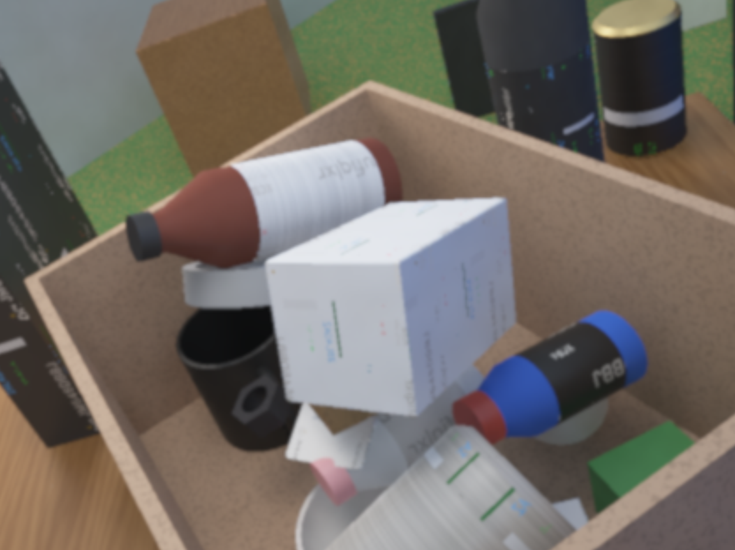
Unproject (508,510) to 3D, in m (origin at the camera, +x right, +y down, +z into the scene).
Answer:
(0.058, 0.099, 0.348)

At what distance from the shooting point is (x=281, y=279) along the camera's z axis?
37.1cm

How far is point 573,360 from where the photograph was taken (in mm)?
455

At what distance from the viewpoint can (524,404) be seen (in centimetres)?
44.2

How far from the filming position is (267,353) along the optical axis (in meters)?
0.545

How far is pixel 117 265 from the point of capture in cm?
57.0

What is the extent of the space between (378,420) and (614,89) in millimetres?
400

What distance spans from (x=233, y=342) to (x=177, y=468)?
0.346ft

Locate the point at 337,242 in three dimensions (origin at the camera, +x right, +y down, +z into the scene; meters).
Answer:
(-0.015, -0.015, 0.392)

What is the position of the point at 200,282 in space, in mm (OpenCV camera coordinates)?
(-109, 5, 520)

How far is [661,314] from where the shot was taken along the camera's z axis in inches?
18.74

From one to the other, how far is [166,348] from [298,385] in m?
0.266

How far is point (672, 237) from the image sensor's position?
43.4cm

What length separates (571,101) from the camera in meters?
0.636

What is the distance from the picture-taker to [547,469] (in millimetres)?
518
